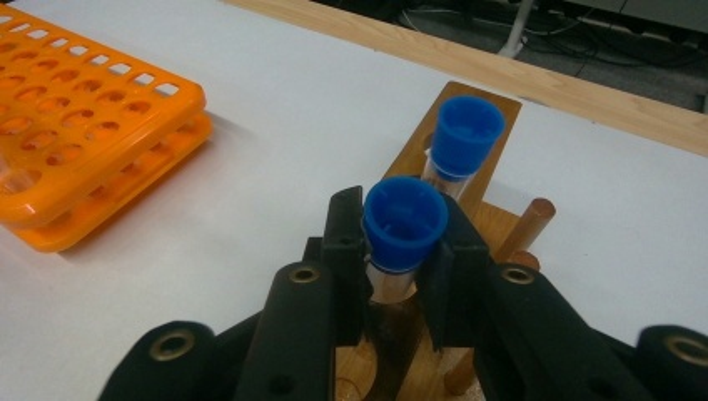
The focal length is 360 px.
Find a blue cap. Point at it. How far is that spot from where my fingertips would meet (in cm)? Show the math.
Where the fingertips would meet: at (382, 221), depth ~ 11.2 cm
Blue cap: at (470, 119), depth ~ 9.3 cm
Ahead = object depth - fingertip depth = 9.3 - 11.2 = -1.9 cm
Right of the fingertips ~ 2.1 cm
Down from the fingertips ~ -2.7 cm
Straight-line distance = sqrt(ahead**2 + right**2 + down**2) = sqrt((-1.9)**2 + 2.1**2 + (-2.7)**2) = 3.9 cm
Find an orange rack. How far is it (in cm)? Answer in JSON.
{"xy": [104, 121], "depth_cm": 20.7}
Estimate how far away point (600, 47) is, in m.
1.589
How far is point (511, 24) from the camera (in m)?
1.724
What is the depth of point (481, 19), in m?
1.749
